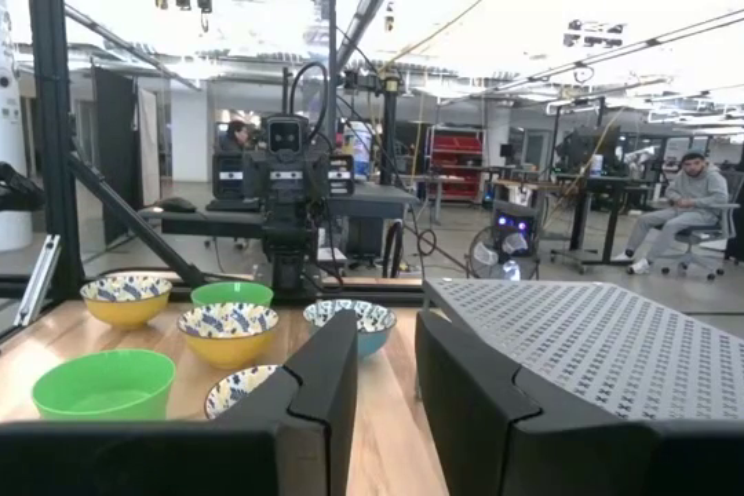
**Question:** what move, relative to the hand itself, reaches the plain green bowl seen at column 110, row 385
Use centimeters.
**Answer:** Left 25.2 centimeters, down 23.3 centimeters and forward 28.5 centimeters.

